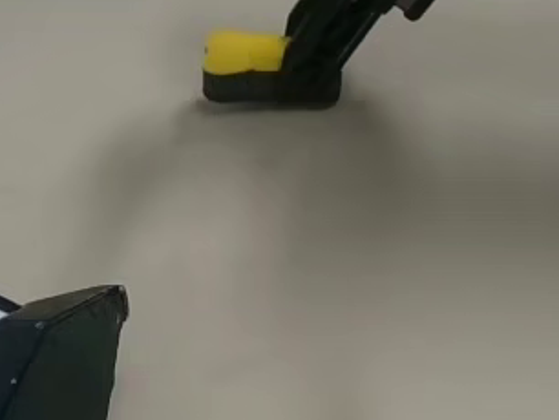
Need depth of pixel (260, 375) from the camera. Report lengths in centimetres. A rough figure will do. Roughly 24 centimetres
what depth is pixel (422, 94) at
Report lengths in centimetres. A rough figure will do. Roughly 37 centimetres
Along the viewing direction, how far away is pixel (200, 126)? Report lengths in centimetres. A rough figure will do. Roughly 38 centimetres
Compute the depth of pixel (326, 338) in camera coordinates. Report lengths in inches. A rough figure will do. Roughly 10 inches
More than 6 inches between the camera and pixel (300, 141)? Yes
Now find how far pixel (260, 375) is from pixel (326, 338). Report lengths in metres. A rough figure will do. Roughly 0.03 metres
